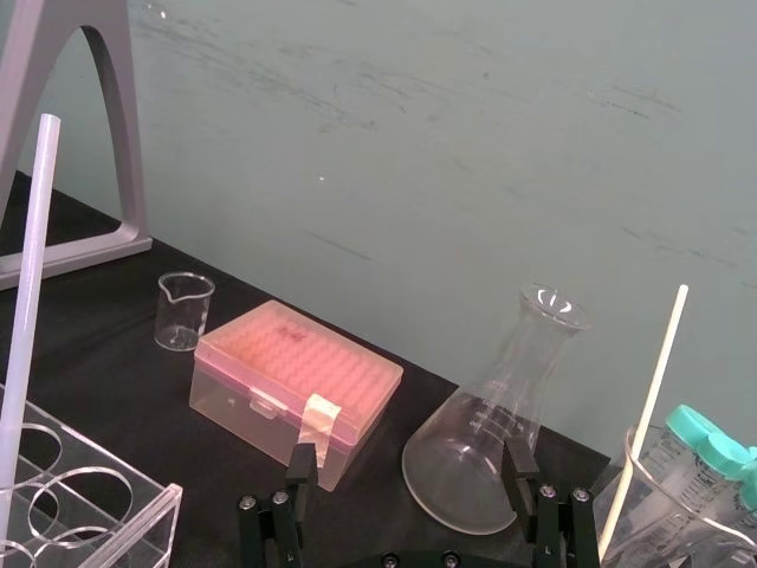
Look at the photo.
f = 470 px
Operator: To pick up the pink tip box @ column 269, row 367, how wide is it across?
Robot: Close to 0.117 metres.
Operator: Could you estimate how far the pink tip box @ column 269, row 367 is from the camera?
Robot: I'd estimate 0.285 metres.
